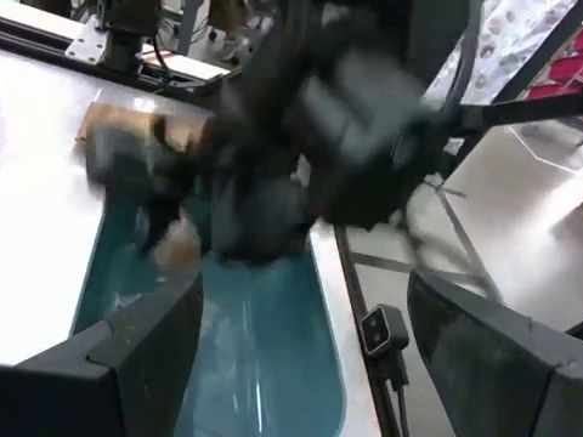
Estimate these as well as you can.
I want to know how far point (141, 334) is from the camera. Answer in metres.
0.068 metres
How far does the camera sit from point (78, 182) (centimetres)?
46.3 centimetres
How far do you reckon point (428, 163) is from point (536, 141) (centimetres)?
500.8 centimetres
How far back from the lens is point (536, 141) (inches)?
173.4 inches
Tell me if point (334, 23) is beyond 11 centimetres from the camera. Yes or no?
yes
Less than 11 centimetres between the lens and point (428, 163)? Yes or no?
no
